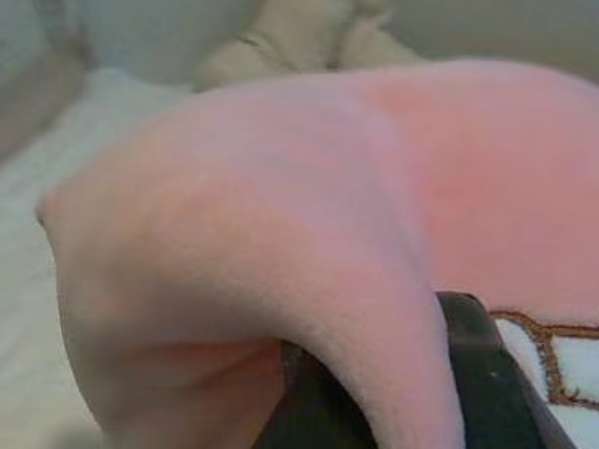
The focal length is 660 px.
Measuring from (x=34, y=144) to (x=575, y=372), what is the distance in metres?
0.981

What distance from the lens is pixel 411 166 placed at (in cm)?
12.3

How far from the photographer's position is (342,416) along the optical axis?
0.060m

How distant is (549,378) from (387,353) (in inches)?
1.90

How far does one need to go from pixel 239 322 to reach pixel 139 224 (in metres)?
0.026

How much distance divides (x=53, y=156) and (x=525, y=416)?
956mm

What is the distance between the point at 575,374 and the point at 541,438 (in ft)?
0.141

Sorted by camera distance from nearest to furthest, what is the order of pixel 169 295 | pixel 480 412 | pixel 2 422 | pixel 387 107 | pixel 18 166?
pixel 480 412 → pixel 169 295 → pixel 387 107 → pixel 2 422 → pixel 18 166

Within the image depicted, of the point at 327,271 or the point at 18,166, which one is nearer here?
the point at 327,271

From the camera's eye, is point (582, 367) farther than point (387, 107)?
No

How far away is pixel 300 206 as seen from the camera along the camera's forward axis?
77mm

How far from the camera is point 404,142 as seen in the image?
12.7cm

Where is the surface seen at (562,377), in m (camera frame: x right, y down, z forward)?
(0.040, 0.023, 0.096)

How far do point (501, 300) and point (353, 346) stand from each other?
0.179 feet

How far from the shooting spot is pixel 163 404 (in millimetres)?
113

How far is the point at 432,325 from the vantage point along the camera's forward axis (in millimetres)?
63

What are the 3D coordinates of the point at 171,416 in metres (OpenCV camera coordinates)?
(-0.022, 0.033, 0.113)

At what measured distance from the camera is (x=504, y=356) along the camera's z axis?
0.066m

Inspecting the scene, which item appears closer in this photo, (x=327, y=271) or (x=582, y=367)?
(x=327, y=271)

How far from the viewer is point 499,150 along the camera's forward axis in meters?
0.128

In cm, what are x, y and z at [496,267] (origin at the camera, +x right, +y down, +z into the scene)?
(3.4, 0.8, 11.1)

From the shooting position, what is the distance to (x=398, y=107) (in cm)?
13.4

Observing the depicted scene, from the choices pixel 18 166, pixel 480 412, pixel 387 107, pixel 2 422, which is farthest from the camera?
pixel 18 166
